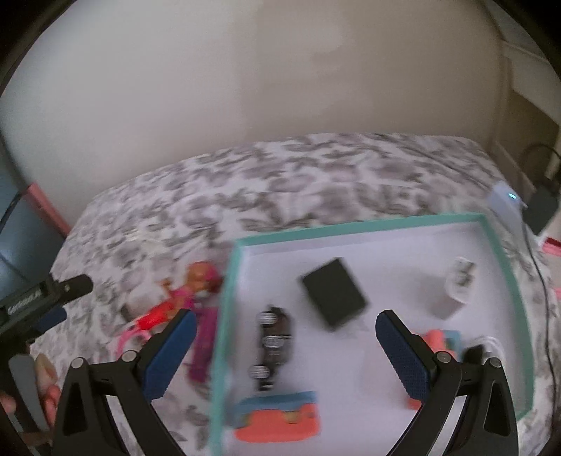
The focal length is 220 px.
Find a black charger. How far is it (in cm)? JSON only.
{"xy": [333, 296], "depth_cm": 16.6}
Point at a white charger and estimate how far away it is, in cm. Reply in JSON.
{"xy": [459, 288], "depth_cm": 12.5}
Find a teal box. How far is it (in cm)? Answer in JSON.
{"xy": [351, 228], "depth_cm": 20.5}
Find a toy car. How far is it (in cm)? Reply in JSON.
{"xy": [274, 342], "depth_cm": 15.3}
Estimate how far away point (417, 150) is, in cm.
29.4
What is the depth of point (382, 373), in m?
0.141
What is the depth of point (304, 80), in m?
0.328
